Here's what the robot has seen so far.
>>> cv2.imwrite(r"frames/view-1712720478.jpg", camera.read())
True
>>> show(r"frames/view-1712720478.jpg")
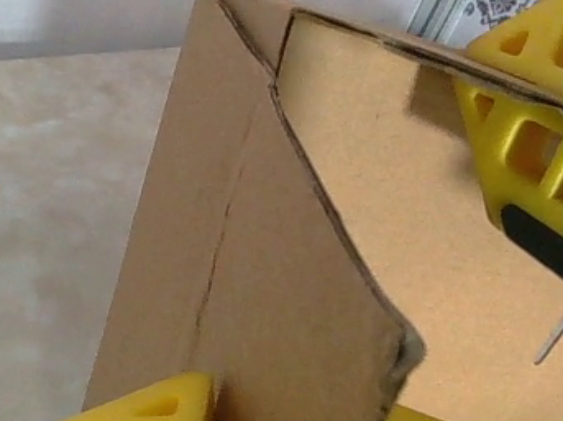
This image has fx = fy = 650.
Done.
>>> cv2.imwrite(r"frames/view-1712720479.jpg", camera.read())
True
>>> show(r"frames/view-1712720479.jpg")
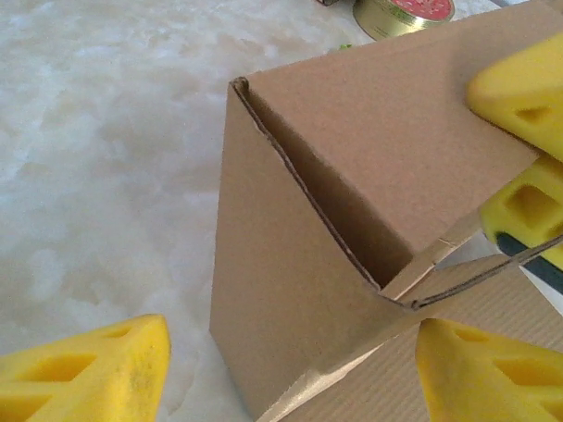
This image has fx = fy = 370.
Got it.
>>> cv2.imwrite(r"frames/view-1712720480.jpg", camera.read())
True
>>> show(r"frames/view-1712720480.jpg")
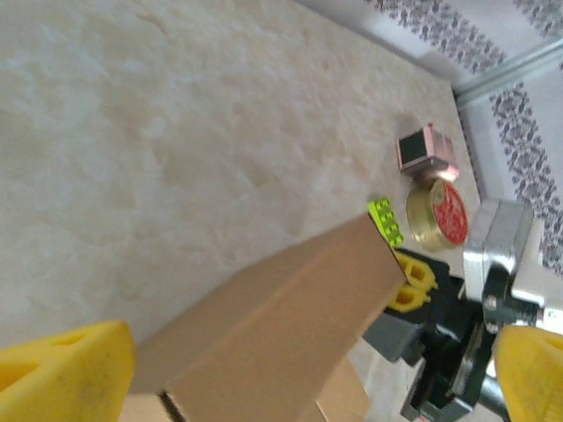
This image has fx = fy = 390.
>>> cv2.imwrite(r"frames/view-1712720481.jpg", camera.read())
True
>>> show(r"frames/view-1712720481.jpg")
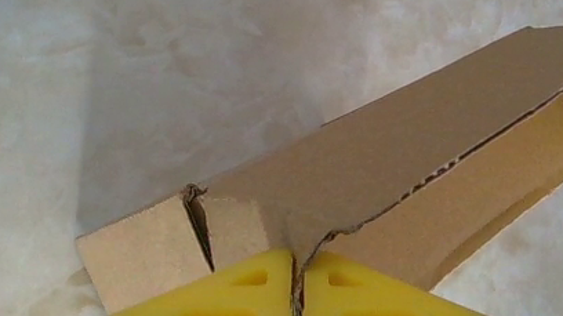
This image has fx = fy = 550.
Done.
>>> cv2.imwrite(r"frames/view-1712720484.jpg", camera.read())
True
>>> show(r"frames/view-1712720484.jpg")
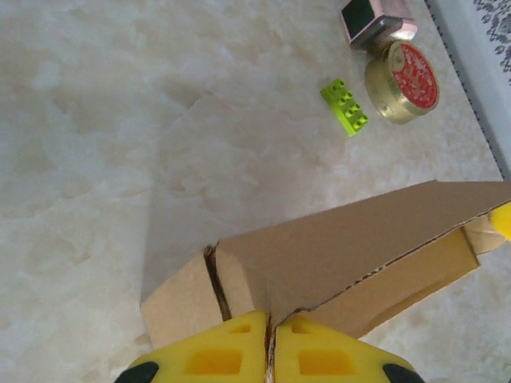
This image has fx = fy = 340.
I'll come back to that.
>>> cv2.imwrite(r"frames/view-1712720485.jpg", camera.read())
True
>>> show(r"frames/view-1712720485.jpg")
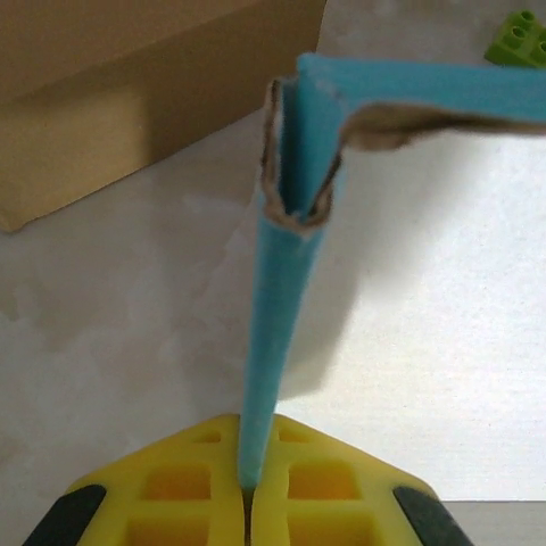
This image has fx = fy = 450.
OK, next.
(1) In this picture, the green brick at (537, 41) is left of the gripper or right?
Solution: From the hand's current position, the green brick at (537, 41) is to the right.
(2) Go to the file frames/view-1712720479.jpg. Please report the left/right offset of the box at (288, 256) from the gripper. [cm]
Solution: The side offset from the fingertips to the box at (288, 256) works out to 0.1 centimeters left.
